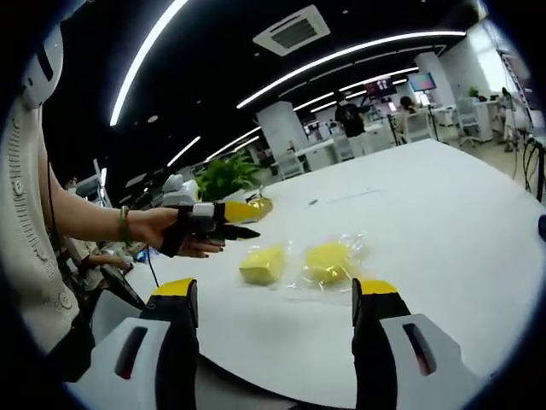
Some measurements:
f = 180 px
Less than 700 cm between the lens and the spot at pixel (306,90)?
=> yep
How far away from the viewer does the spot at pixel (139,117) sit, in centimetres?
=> It's 243.1 cm away.
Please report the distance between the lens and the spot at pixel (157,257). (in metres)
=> It's roughly 0.906 m from the lens.
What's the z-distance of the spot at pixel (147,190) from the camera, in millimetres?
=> Its depth is about 4586 mm.
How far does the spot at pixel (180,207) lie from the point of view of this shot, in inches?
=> That's 10.8 in.
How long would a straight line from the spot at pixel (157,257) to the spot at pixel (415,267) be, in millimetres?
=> Somewhere around 1200 mm.
